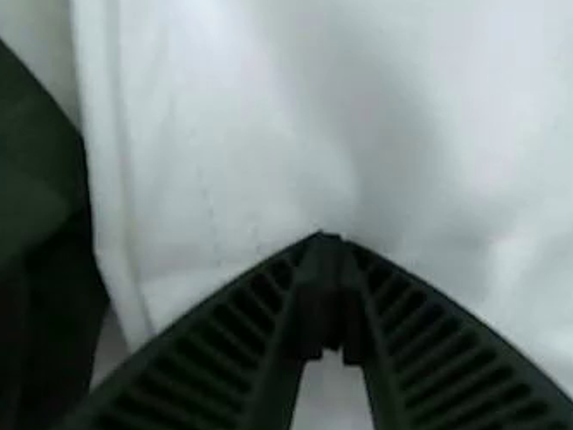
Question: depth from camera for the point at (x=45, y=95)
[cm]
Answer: 12.2 cm.

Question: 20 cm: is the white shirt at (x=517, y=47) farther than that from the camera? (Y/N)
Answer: N.

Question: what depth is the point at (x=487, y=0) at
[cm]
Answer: 11.7 cm.

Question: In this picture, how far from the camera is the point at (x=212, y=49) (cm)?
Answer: 12.1 cm.

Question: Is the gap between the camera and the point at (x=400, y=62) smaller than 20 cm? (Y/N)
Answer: Y.

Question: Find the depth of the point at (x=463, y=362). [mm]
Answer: 98 mm.

